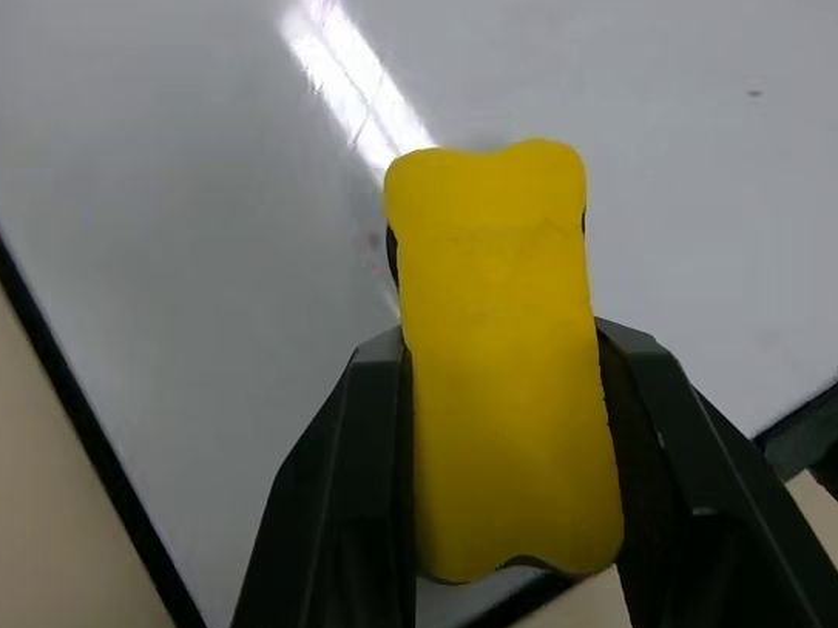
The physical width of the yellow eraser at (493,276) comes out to 25 millimetres.
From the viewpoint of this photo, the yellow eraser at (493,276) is 85 millimetres away.
